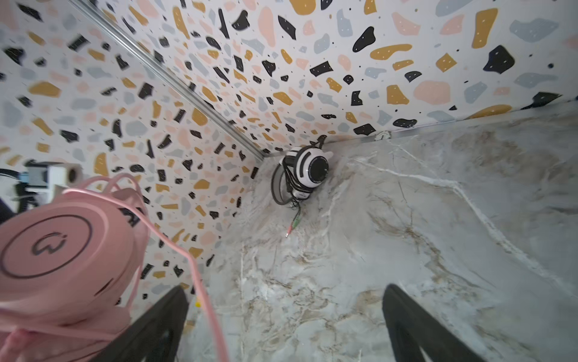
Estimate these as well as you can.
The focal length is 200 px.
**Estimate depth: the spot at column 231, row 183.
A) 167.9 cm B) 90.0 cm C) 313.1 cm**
B

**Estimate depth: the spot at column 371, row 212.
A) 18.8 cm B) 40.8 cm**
B

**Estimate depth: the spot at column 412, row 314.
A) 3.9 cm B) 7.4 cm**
B

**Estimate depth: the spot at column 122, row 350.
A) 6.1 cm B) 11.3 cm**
A

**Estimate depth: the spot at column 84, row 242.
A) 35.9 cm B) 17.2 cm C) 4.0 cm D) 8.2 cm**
B

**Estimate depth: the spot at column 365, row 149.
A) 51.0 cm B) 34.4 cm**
A

